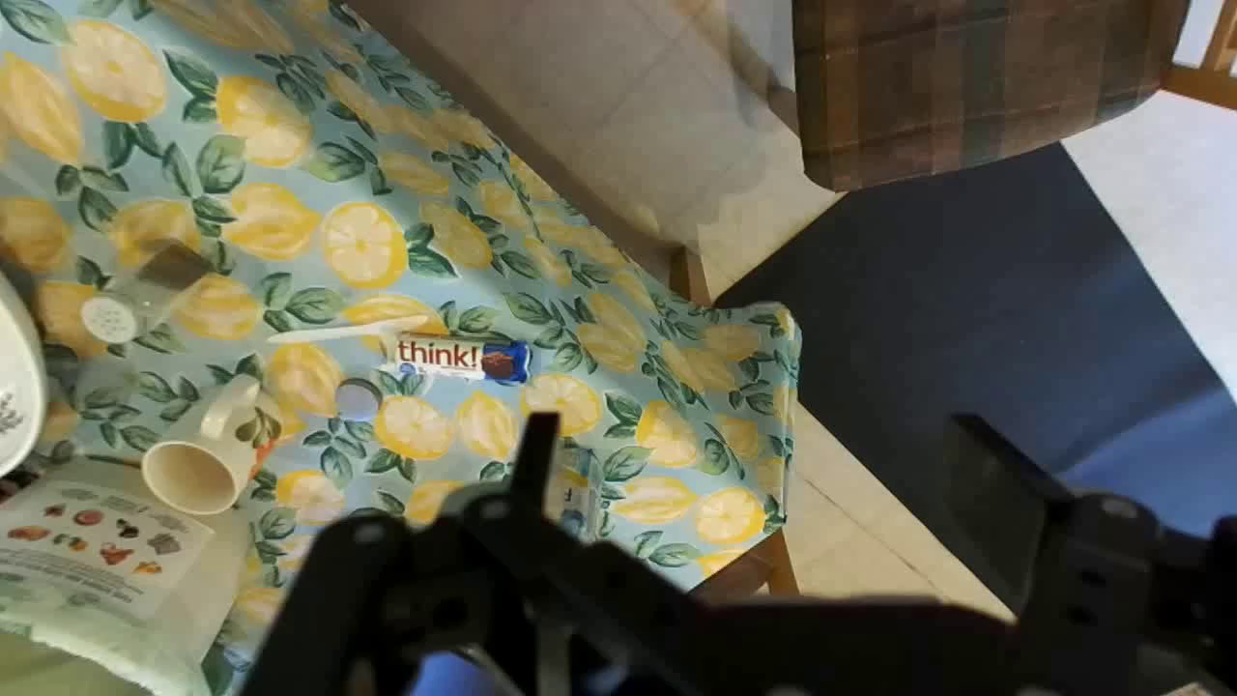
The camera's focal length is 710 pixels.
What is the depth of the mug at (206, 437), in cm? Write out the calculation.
Real size ≈ 8.2 cm
Edges: (183, 414), (248, 479)
Size in pixels = √((248 − 183)² + (479 − 414)²) = 92 px
Distance = focal length × real size / size in pixels = 710 × 8.2 / 92 = 63.3 cm
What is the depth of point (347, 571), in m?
0.098
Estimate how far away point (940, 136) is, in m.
0.852
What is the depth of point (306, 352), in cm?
66.4
